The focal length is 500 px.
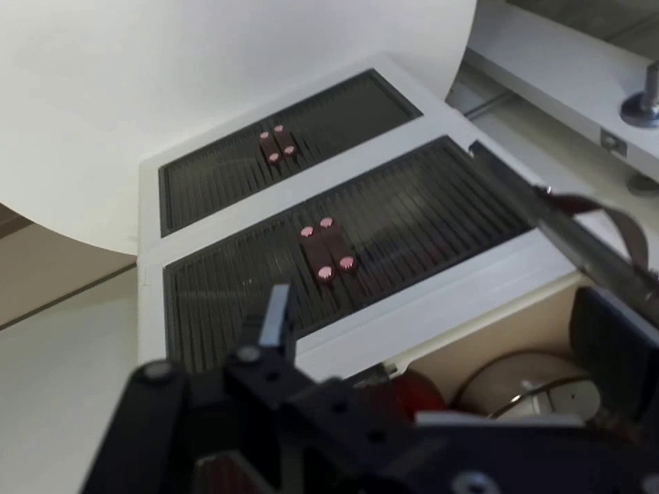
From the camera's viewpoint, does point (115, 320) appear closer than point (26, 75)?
No

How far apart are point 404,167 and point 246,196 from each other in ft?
0.719

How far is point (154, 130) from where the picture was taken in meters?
0.822

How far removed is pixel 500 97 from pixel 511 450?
3.658 ft

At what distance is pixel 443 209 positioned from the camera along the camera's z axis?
533mm

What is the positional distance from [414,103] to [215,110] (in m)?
0.333

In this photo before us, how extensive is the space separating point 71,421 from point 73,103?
1.731ft

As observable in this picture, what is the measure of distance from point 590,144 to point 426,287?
0.662 meters

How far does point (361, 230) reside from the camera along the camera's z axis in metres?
0.557

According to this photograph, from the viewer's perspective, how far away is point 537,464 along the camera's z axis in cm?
8.7

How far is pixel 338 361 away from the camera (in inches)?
17.52

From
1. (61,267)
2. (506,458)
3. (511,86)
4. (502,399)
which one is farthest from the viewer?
(61,267)

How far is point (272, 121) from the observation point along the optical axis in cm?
81.2

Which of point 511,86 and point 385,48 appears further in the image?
point 511,86

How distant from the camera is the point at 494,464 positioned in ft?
0.272

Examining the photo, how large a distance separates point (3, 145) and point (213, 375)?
83.3 centimetres

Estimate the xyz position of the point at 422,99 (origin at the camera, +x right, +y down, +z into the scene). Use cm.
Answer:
(12.8, -20.4, 69.1)

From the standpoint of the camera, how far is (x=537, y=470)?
0.281 ft

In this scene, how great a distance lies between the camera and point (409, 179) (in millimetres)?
587

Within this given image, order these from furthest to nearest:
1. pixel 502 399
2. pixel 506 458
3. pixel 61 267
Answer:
1. pixel 61 267
2. pixel 502 399
3. pixel 506 458

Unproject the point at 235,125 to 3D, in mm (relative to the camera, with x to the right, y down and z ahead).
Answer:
(-156, -202, 838)

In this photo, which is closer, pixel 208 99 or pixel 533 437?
pixel 533 437

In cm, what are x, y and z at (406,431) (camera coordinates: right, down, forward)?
(1.3, 3.2, 8.6)
